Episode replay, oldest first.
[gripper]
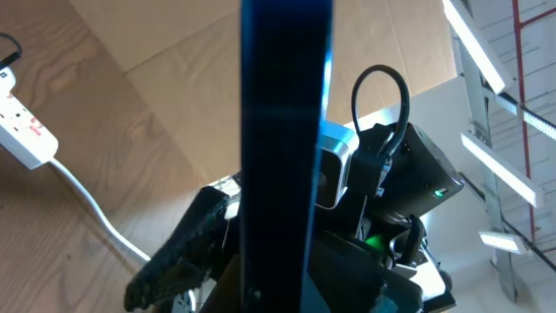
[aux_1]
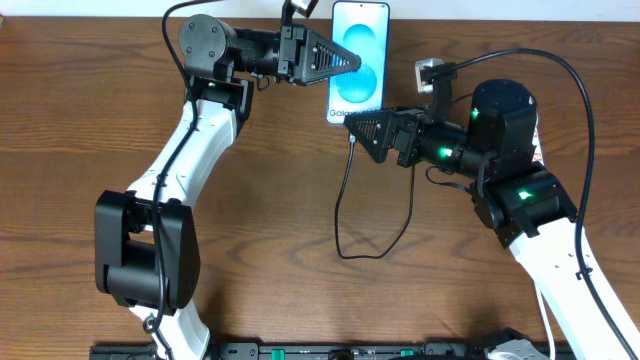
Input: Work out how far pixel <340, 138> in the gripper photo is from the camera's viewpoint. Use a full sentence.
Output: The camera depth at pixel <340, 138> in the gripper photo is 17.7 cm.
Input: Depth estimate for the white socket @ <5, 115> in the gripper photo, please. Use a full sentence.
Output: From the lens, the white socket @ <5, 115> in the gripper photo is about 43.5 cm away.
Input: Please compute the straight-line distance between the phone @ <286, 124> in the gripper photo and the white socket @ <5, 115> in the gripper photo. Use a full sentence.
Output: Measured point to point, the phone @ <286, 124> in the gripper photo and the white socket @ <5, 115> in the gripper photo are 53.8 cm apart.
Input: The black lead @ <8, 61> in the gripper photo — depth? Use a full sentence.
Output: From the lens, the black lead @ <8, 61> in the gripper photo is about 40.7 cm away.
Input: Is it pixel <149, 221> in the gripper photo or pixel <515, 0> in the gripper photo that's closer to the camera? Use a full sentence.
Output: Between pixel <149, 221> in the gripper photo and pixel <515, 0> in the gripper photo, the one more in the foreground is pixel <149, 221> in the gripper photo.
